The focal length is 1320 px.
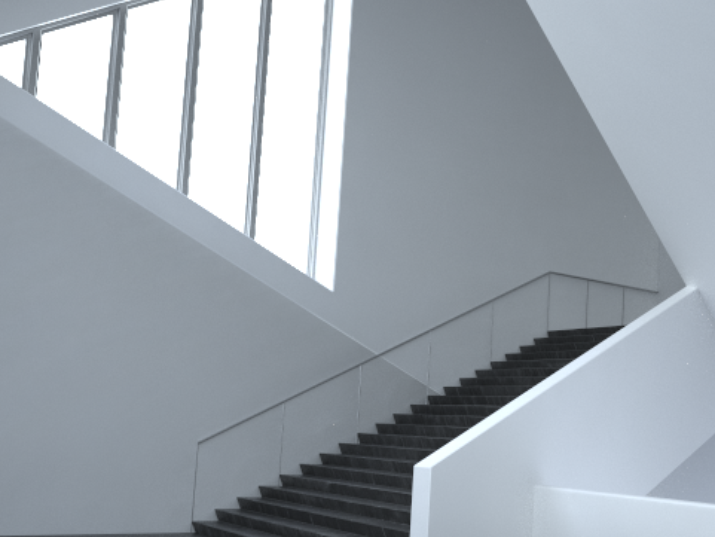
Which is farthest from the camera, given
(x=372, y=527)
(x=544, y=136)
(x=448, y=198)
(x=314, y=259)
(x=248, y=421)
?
(x=544, y=136)

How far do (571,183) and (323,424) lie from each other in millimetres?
7484

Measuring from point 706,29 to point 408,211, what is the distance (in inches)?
396

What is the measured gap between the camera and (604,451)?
15.4 m

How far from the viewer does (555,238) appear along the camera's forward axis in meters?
24.5

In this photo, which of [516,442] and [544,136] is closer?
[516,442]

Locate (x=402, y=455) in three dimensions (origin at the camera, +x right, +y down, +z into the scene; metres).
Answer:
(0.64, 2.68, 18.89)

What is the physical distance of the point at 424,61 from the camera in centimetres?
2248

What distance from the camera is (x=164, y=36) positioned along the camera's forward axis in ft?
64.8

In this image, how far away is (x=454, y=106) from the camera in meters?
22.9

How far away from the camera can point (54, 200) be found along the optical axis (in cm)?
1778

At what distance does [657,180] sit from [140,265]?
7.29 m

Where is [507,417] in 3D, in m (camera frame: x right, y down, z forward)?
(1.59, 1.58, 13.93)

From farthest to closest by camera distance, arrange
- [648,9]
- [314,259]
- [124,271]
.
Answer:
[314,259]
[124,271]
[648,9]

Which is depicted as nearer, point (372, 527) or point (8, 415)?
point (372, 527)

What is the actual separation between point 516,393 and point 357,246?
349 centimetres

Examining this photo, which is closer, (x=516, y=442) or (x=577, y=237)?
(x=516, y=442)

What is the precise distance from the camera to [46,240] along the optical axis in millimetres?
17685

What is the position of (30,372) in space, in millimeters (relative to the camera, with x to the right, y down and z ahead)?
(-4236, 1350, 17442)

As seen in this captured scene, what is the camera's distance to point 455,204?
2280 cm

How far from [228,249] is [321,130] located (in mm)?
3072

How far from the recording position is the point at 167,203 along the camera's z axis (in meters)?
18.9

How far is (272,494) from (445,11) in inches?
354
